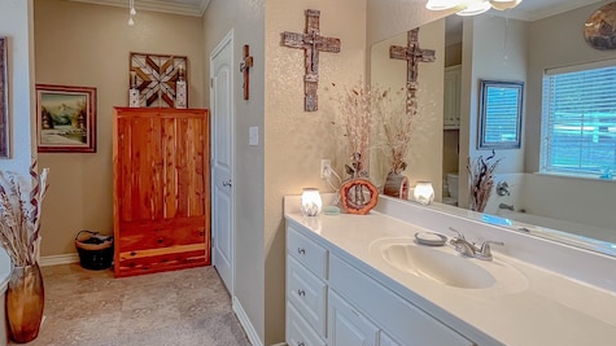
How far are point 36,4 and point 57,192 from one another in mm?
1812

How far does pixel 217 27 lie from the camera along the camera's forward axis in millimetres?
2936

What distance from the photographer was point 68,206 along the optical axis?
127 inches

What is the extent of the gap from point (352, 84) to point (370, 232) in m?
0.95

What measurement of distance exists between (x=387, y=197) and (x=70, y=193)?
120 inches

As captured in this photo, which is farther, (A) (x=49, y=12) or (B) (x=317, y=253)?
(A) (x=49, y=12)

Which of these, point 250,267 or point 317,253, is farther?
point 250,267

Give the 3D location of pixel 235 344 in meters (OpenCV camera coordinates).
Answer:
(-0.47, 1.08, 2.22)

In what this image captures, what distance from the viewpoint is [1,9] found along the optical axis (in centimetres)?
195

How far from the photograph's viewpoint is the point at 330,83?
2.08m

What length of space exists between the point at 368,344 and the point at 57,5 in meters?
3.84

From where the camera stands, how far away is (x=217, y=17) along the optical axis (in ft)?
9.59

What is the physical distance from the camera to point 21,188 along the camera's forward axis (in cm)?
212

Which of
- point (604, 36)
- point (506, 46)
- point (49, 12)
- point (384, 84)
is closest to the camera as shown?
point (604, 36)

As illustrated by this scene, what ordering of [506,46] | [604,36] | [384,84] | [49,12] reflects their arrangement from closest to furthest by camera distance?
[604,36] → [506,46] → [384,84] → [49,12]

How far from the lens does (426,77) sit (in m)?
1.90

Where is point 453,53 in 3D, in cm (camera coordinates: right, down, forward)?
(70, -59, 170)

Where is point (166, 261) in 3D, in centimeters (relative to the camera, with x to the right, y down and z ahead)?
(-137, 84, 324)

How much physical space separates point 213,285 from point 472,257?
226 centimetres

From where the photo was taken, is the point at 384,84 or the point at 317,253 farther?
the point at 384,84

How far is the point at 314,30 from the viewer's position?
1984 millimetres

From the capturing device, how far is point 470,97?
5.49ft

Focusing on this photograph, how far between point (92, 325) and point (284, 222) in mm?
1572
